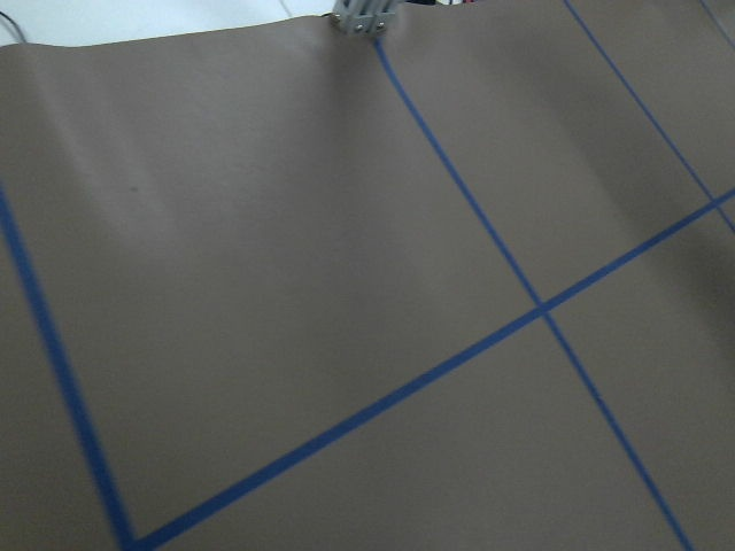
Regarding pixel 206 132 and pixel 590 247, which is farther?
pixel 590 247

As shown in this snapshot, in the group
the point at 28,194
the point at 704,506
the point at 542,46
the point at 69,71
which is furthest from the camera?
the point at 542,46

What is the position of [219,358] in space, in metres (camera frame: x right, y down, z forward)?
(-0.110, 0.061, 0.398)

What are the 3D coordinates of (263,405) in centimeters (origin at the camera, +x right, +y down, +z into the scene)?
(-7.7, 9.5, 39.5)

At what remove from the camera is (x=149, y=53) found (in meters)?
0.492

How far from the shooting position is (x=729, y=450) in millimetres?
545

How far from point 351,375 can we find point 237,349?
0.307 feet

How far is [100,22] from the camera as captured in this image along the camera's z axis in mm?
610

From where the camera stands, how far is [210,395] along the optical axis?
38.5 cm

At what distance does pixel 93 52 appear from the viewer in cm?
47.2

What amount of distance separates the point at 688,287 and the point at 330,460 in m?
0.487

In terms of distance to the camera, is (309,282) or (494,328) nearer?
(309,282)

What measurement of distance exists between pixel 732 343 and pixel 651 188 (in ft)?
0.695

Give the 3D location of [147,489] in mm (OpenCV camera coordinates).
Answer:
(-143, 138, 346)

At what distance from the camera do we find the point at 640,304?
588 mm

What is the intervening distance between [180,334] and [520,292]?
32.3 centimetres

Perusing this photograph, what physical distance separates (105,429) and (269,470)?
0.370 ft

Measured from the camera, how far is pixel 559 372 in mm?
508

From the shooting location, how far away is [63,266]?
1.263ft

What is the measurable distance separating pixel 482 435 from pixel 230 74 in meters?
0.408

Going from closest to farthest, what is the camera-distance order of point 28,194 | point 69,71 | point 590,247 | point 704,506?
point 28,194, point 69,71, point 704,506, point 590,247

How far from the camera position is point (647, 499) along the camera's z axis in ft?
1.584
